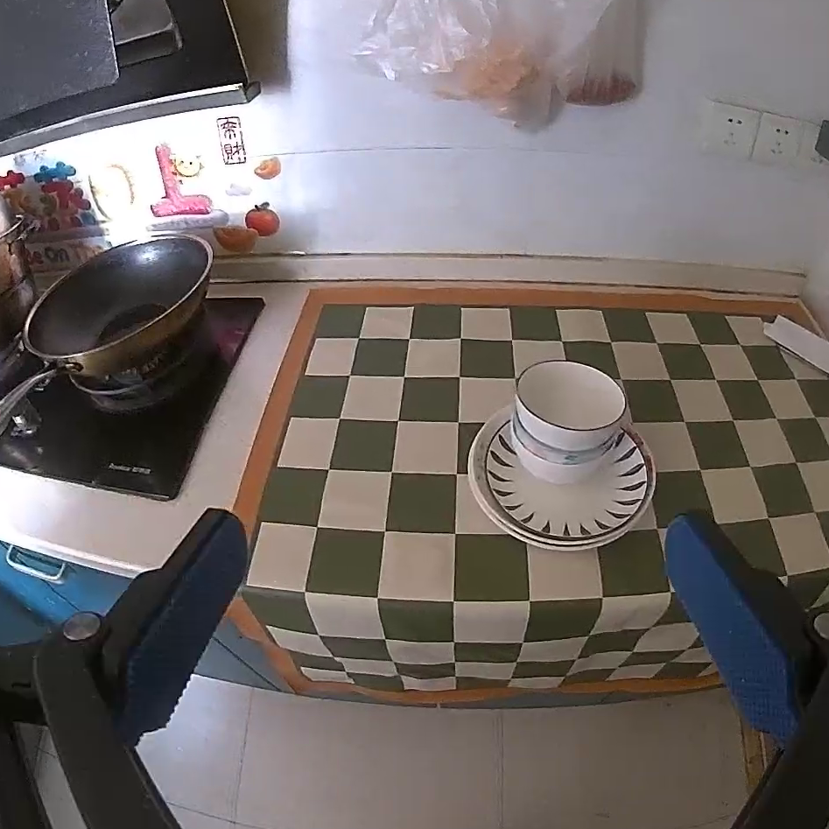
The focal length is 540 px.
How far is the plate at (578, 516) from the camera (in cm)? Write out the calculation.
True span: about 19.8 cm
Edges: (468, 468), (650, 499)
Span in pixels = sqrt((650 - 468)^2 + (499 - 468)^2) = 185 px
Depth = focal length * true span / span in pixels = 540 * 19.8 / 185 = 57.8 cm
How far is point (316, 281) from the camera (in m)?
0.905
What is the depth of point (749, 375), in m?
0.720
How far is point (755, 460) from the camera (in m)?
0.608
